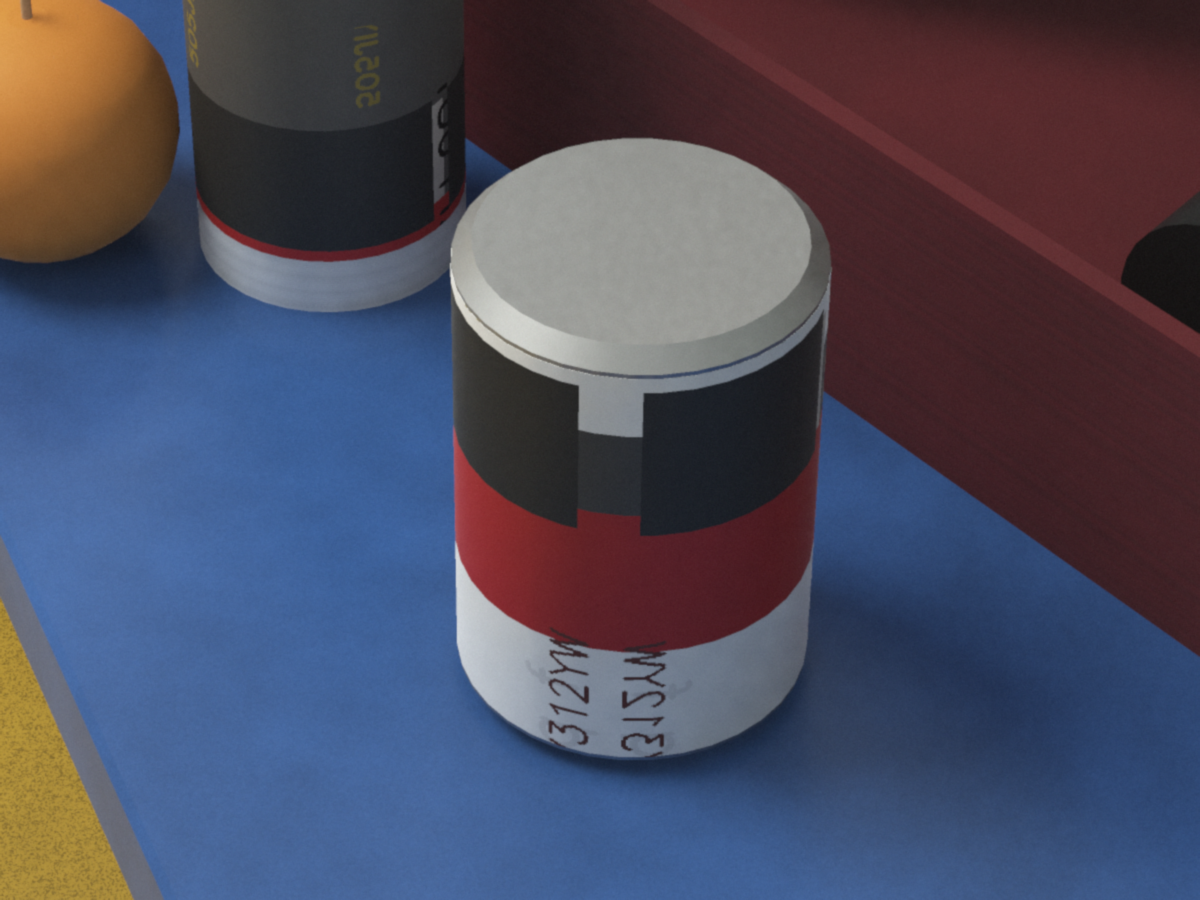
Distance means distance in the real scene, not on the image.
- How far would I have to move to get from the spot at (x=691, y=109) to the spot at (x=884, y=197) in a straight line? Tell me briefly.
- Around 63 mm, point to point.
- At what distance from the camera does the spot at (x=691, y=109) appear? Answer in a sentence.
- It's roughly 861 mm from the lens.
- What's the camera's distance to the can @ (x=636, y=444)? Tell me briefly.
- 716 mm.
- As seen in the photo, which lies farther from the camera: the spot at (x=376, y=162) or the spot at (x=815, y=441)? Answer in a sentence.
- The farther one is the spot at (x=376, y=162).
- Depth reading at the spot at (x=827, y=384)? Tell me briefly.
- 866 mm or so.
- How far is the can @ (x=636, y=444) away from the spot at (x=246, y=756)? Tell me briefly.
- Roughly 119 mm.
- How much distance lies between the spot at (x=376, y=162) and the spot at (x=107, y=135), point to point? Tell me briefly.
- Looks like 62 mm.
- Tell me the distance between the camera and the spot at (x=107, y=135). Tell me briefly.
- Approximately 866 mm.
